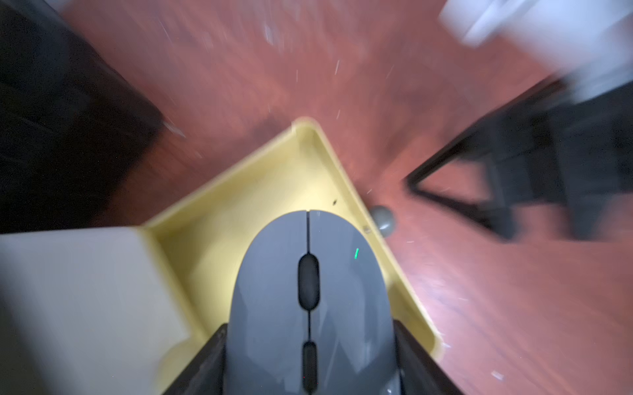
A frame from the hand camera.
Could you figure out which of the open yellow drawer at column 219, row 219 and the dark grey mouse at column 308, row 301 is farther away? Answer: The open yellow drawer.
So how far away from us is the spot at column 448, row 91 in this picture? Roughly is fine. Answer: 231 mm.
Taking 100 mm as the threshold, is the spot at column 269, row 306 beyond it from the camera? Answer yes or no. Answer: No.
